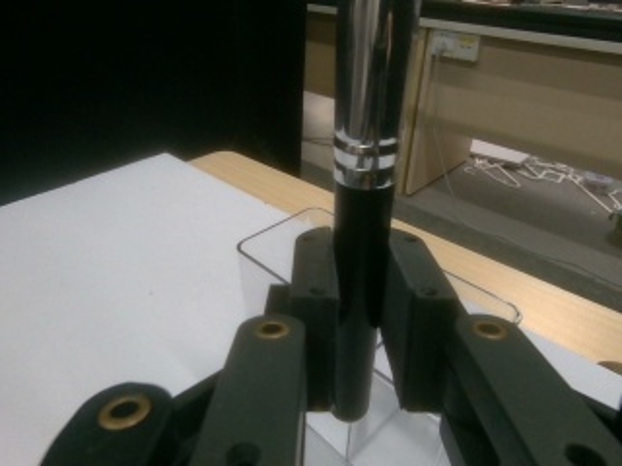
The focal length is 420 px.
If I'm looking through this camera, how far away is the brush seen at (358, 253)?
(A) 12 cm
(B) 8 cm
B
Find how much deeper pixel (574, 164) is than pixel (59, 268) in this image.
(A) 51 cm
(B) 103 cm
B
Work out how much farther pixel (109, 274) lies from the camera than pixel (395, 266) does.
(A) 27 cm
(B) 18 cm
A
